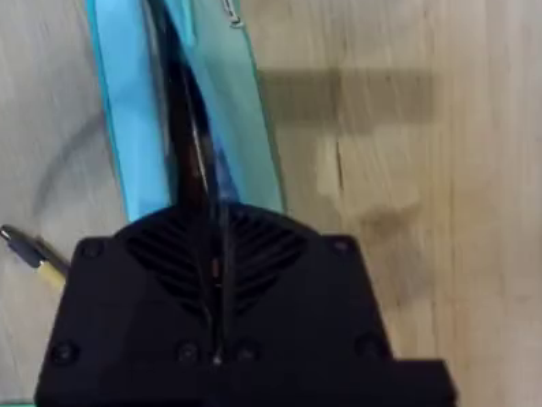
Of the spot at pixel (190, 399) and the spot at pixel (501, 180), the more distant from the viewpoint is the spot at pixel (501, 180).
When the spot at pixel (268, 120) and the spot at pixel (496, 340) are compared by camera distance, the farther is the spot at pixel (496, 340).
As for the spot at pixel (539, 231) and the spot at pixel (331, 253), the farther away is the spot at pixel (539, 231).
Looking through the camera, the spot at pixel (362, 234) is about 322 mm away.
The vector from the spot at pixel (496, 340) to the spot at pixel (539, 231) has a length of 77 mm.
